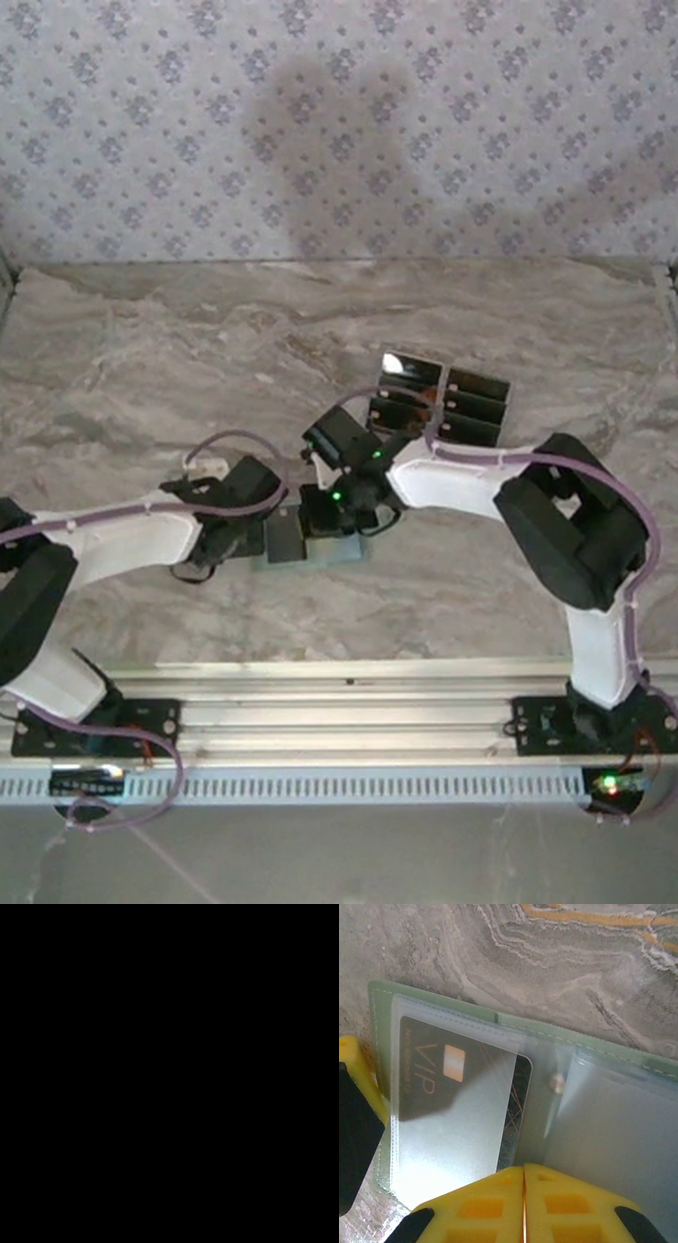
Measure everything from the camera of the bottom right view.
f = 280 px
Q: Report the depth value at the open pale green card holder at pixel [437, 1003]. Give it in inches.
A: 4.0 inches
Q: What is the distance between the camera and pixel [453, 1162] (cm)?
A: 11.4 centimetres
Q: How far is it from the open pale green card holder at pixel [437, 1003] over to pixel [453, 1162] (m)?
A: 0.064 metres
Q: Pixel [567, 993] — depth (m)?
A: 0.077 metres
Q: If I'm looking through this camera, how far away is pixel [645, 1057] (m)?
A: 0.070 metres
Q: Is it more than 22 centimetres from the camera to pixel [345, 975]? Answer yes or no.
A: no
